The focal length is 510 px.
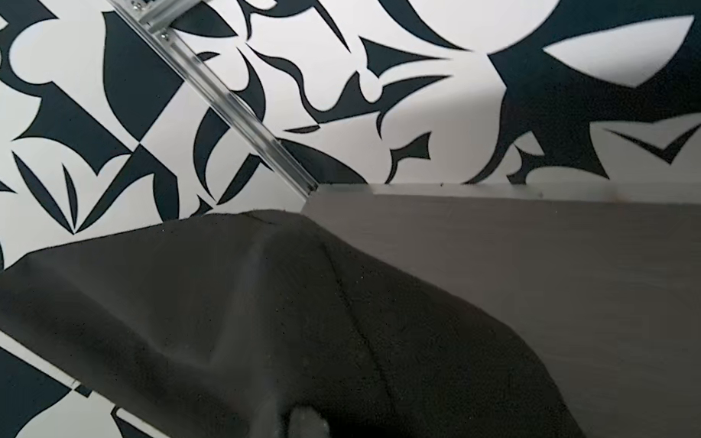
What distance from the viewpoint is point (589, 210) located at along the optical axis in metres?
0.579

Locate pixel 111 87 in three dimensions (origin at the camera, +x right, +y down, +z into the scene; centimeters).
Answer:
(-37.8, -19.3, 75.2)

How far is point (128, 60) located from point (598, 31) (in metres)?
0.655

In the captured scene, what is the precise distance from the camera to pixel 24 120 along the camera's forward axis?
2.216 ft

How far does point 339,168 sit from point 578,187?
399 mm

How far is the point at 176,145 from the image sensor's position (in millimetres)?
832

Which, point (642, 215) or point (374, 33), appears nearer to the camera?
point (642, 215)

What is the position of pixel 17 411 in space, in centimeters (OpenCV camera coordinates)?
(-46.5, 24.8, 70.7)

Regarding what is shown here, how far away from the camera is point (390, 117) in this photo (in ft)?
2.325

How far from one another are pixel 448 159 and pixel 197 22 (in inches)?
16.31

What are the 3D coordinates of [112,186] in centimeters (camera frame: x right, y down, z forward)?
(-37.5, -4.8, 76.7)

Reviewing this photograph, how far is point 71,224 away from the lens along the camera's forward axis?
73.1 cm

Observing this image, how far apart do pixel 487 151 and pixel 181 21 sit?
1.597 ft

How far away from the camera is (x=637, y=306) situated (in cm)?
50.0

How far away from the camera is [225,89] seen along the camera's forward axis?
856mm

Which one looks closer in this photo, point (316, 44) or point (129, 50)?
point (316, 44)

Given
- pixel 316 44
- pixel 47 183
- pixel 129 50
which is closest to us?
pixel 316 44

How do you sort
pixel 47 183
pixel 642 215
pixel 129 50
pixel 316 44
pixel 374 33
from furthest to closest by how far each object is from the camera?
pixel 129 50
pixel 47 183
pixel 316 44
pixel 374 33
pixel 642 215

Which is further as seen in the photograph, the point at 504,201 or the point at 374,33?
the point at 504,201

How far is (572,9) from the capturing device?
1.480ft

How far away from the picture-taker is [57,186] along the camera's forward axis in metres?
0.714

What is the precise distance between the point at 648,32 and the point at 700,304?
214 millimetres

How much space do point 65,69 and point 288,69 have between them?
335mm
